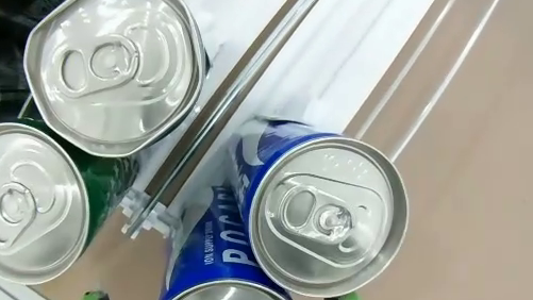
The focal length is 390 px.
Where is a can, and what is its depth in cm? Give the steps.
Position in the image: (323, 199)
Edges: (287, 287), (333, 134)
Size in pixels = sqrt((333 - 287)**2 + (287 - 134)**2) = 160 px
Real size ~ 4.8 cm
Depth = focal length * real size / size in pixels = 390 * 4.8 / 160 = 11.7 cm
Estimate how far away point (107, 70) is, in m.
0.097
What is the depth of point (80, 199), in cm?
10.5
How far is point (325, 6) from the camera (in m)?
0.228
